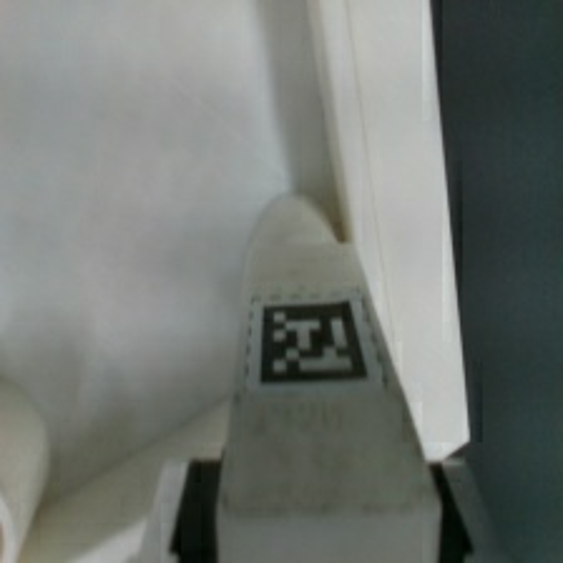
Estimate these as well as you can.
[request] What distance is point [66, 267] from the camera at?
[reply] 142mm.
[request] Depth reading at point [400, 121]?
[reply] 113mm.
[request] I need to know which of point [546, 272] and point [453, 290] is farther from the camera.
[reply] Point [546, 272].
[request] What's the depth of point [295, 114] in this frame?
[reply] 137mm.
